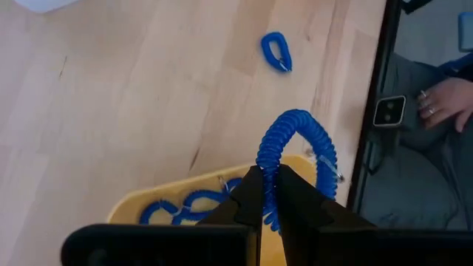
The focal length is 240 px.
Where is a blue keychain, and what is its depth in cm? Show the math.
Location: (281, 63)
Edges: (271, 32), (281, 71)
Span in the image = sqrt((281 - 271)**2 + (71 - 32)**2) = 40 px
True span ~ 5.4 cm
Distance = focal length * true span / span in the image = 240 * 5.4 / 40 = 32.4 cm
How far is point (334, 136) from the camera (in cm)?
35.2
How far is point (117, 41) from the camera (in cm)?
27.2
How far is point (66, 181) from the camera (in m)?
0.249
